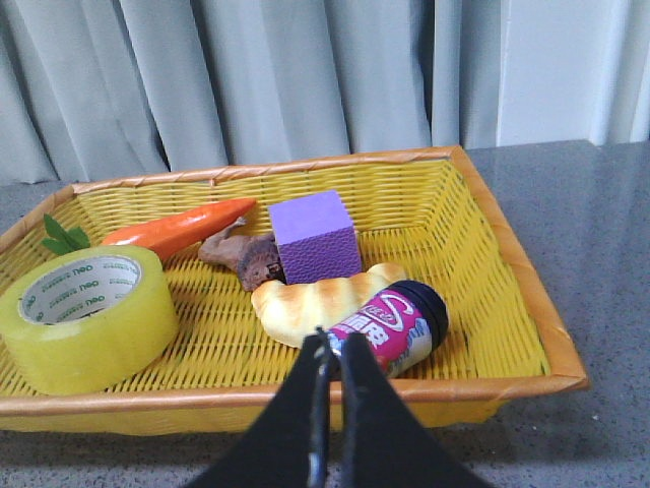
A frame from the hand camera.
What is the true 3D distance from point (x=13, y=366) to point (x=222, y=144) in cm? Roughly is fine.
Around 37 cm

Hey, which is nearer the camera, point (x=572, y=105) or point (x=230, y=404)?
Point (x=230, y=404)

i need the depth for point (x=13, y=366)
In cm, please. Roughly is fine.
Around 37 cm

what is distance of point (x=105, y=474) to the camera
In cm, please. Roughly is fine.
Around 29 cm

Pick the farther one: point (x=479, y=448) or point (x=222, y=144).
Point (x=222, y=144)

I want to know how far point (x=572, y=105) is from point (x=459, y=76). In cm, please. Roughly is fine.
Around 14 cm

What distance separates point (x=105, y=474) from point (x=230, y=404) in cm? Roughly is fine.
Around 12 cm

